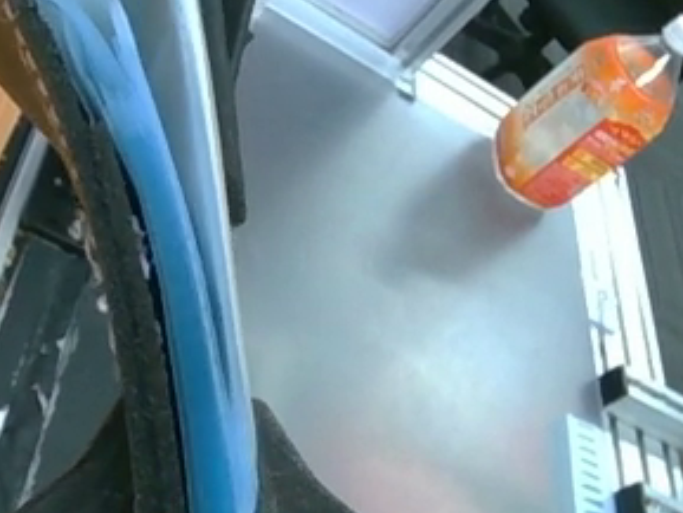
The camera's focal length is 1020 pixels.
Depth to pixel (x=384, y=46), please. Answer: 0.934 m.
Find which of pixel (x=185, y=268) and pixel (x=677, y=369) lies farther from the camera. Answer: Pixel (x=677, y=369).
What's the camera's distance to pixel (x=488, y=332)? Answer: 0.814 m.
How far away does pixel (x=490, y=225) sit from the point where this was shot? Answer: 0.889 m.
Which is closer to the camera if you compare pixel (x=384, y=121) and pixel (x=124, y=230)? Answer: Pixel (x=124, y=230).
